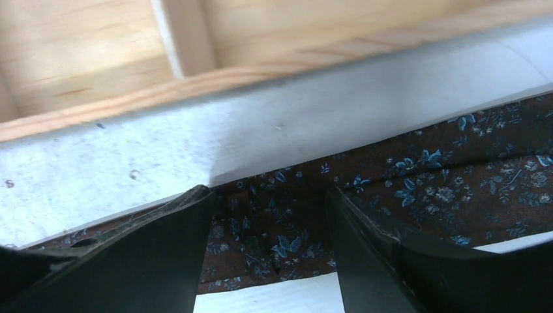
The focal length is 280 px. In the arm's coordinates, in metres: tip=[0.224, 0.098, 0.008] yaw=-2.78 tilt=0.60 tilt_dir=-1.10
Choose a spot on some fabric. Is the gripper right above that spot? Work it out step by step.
Fabric: pixel (456, 176)
Where the gripper would land: (269, 188)
Gap right in the picture ≈ 0.095 m
Gap up in the picture ≈ 0.010 m
Picture right, in the arm's axes = (cos(yaw), sin(yaw)) = (cos(-2.78), sin(-2.78)) = (-0.935, -0.354)
Picture up, in the arm's axes = (-sin(yaw), cos(yaw)) = (0.354, -0.935)
Move = gap right * picture right + gap up * picture up = 0.095 * (-0.935, -0.354) + 0.010 * (0.354, -0.935) = (-0.085, -0.043) m
Target = tip + move = (0.224, 0.098) + (-0.085, -0.043) = (0.139, 0.055) m
Distance to move = sqrt((-0.085)^2 + (-0.043)^2) = 0.095 m
Lined up (within 0.02 m)? 0.095 >= 0.02, so no
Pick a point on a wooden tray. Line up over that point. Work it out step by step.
Wooden tray: pixel (104, 58)
Where the gripper would land: (269, 188)
Gap right in the picture ≈ -0.082 m
Gap up in the picture ≈ 0.067 m
Picture right, in the arm's axes = (cos(yaw), sin(yaw)) = (cos(-2.78), sin(-2.78)) = (-0.935, -0.354)
Picture up, in the arm's axes = (-sin(yaw), cos(yaw)) = (0.354, -0.935)
Move = gap right * picture right + gap up * picture up = -0.082 * (-0.935, -0.354) + 0.067 * (0.354, -0.935) = (0.100, -0.034) m
Target = tip + move = (0.224, 0.098) + (0.100, -0.034) = (0.324, 0.064) m
Distance to move = sqrt(0.100^2 + (-0.034)^2) = 0.106 m
Lined up before the move (within 0.02 m)? 0.106 >= 0.02, so no
